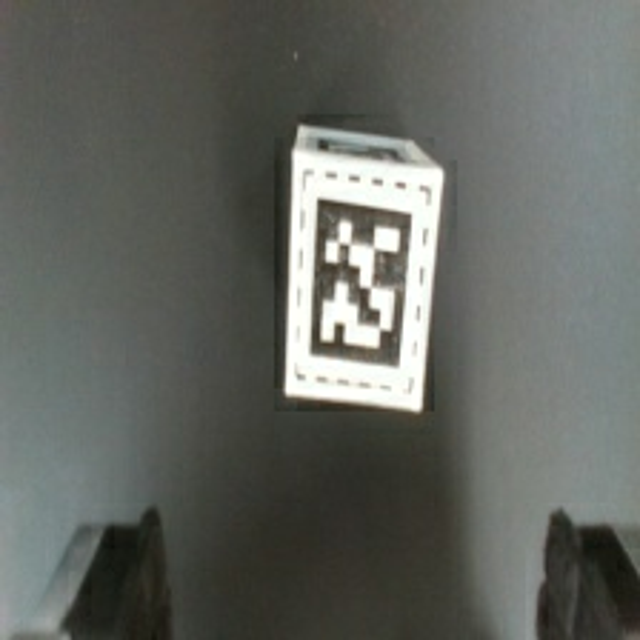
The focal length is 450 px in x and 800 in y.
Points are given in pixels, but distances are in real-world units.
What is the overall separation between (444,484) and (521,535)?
0.088 feet

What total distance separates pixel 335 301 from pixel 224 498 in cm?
6.2

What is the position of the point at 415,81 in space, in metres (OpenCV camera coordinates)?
(0.024, -0.034, 0.118)

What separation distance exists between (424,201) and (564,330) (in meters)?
0.063

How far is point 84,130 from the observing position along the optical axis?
118 mm

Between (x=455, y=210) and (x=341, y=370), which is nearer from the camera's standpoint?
(x=341, y=370)

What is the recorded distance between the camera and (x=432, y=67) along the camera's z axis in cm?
11.7

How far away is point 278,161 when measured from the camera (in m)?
0.120

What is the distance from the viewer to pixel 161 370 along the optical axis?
130 mm

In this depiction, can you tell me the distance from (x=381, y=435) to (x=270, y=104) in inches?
2.46

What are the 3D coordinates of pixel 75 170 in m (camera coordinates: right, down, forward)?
(-0.066, -0.022, 0.120)

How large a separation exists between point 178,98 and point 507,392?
0.103 meters

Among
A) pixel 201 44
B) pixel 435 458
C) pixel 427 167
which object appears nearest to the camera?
pixel 427 167

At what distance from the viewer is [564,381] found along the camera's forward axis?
133 millimetres

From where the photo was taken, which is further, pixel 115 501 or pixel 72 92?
pixel 115 501

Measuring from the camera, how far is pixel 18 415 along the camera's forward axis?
132 millimetres

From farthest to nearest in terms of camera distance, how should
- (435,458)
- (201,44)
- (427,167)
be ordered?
(435,458) → (201,44) → (427,167)

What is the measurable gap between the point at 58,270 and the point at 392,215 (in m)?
0.093

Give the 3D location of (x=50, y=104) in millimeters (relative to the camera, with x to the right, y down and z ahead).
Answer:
(-71, -31, 117)

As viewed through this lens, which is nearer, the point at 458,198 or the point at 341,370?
the point at 341,370

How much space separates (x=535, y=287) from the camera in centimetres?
12.7

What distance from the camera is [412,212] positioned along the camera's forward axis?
3.67 inches

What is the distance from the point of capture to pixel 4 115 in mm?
117
